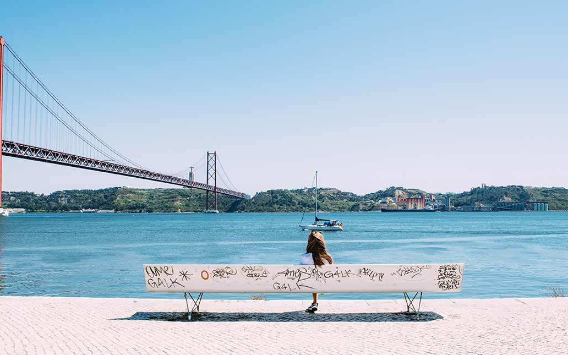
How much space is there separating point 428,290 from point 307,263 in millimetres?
1718

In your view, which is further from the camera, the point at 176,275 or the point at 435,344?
the point at 176,275

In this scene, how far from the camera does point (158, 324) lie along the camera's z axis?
7192 mm

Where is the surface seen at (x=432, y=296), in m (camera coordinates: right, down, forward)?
(3.44, 2.77, 12.60)

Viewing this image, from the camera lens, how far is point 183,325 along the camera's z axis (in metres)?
7.16

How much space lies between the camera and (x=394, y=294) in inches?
507

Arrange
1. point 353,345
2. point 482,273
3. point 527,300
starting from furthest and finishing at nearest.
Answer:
point 482,273, point 527,300, point 353,345

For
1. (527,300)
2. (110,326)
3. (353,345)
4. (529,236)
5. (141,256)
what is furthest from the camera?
(529,236)

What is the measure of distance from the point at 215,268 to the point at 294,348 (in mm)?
2142

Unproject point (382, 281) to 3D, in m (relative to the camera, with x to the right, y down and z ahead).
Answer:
(1.34, 1.41, 7.37)

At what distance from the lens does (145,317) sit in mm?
7713

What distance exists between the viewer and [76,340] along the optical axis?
6.24 m

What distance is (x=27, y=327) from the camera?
23.3 ft

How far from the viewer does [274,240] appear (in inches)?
1725

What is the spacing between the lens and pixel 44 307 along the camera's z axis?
8.63 m

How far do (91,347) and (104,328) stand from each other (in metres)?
1.02

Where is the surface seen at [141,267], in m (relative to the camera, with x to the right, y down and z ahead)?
(-5.29, 3.33, 20.26)

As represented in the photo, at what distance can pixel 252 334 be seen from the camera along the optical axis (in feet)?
21.4

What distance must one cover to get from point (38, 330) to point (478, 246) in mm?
32243

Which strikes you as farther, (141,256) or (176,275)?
(141,256)

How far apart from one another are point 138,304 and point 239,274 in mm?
2322

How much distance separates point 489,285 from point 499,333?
9481 millimetres

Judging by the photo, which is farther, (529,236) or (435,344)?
(529,236)
